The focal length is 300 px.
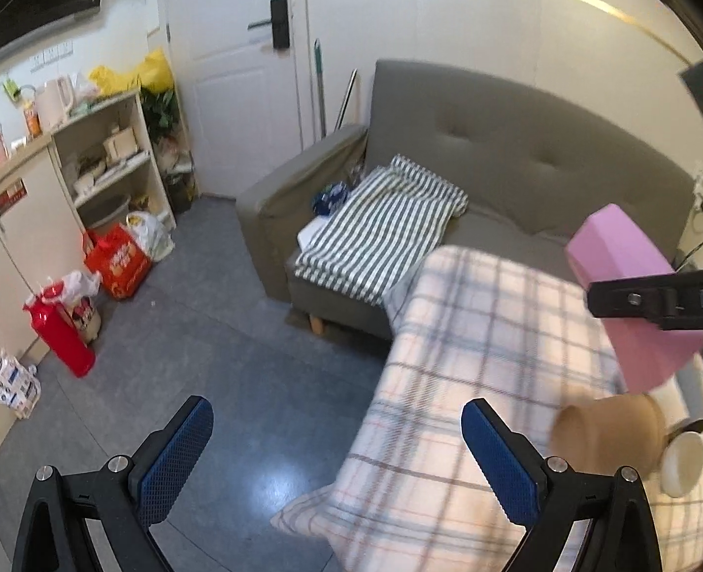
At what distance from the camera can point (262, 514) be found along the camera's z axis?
532 millimetres

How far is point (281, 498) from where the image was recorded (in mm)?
566

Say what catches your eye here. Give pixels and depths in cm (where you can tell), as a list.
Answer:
- tan cup (604, 435)
- striped cloth (378, 228): 73.6 cm
- worktop (471, 331): 29.8 cm
- grey sofa (496, 139): 76.6 cm
- grey floor (230, 371): 82.5 cm

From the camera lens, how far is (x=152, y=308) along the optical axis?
3.312 feet

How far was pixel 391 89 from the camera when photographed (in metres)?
0.828

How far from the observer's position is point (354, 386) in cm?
79.4

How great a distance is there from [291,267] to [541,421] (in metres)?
0.583

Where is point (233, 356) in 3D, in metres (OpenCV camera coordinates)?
(-0.363, 0.213, 0.863)

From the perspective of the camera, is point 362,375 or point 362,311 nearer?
point 362,311

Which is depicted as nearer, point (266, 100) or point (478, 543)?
point (478, 543)

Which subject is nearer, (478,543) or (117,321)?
(478,543)

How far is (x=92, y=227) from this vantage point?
3.156 feet

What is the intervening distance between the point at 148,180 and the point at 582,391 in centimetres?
182.8

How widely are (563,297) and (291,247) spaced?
0.637m

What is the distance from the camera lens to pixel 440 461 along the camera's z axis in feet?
0.660

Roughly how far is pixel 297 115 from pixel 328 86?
0.746 ft

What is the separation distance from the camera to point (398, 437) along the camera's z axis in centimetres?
21.7

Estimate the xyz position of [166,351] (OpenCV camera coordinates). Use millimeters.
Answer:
(-622, 210, 865)
